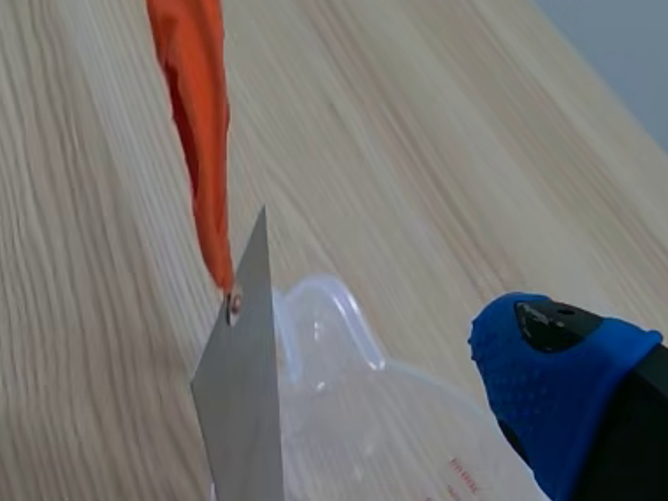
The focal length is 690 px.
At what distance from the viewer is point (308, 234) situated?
0.34 meters

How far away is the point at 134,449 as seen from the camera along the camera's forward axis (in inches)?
9.34

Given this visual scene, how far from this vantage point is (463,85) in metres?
0.47

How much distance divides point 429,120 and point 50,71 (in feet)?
0.73

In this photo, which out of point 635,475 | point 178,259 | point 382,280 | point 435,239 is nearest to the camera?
point 635,475

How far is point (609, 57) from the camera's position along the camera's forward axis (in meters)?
0.91

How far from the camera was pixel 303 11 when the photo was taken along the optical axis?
459 mm

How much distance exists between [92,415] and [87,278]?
61 millimetres

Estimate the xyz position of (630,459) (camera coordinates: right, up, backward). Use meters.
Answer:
(0.036, -0.026, -0.086)

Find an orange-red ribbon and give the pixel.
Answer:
[188,92]

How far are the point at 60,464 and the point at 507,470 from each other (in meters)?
0.14

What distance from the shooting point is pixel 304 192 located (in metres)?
0.35

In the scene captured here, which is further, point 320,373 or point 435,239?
point 435,239

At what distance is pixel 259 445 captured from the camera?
0.16 m

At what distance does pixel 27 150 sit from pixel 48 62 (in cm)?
6.4

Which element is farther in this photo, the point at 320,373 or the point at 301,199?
the point at 301,199

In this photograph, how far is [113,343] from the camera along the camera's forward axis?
0.26 m

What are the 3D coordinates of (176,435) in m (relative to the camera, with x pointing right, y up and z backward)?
(-0.058, -0.068, -0.247)
